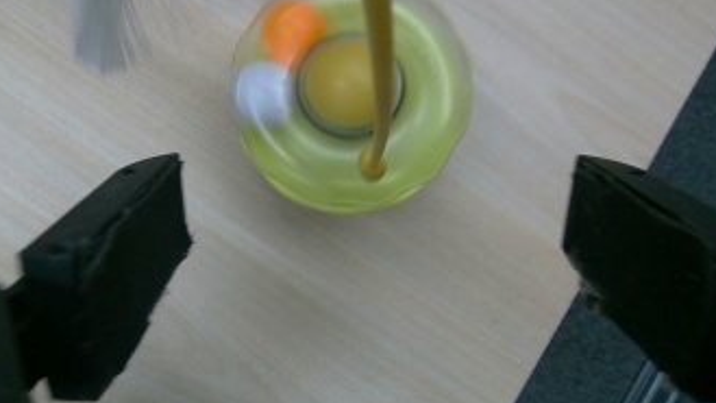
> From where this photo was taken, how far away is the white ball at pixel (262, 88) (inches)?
6.4 inches
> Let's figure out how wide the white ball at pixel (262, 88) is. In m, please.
0.021 metres
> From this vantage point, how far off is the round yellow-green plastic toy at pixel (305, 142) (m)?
0.162 metres
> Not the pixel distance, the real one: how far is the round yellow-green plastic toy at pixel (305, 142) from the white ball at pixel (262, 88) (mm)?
24 millimetres
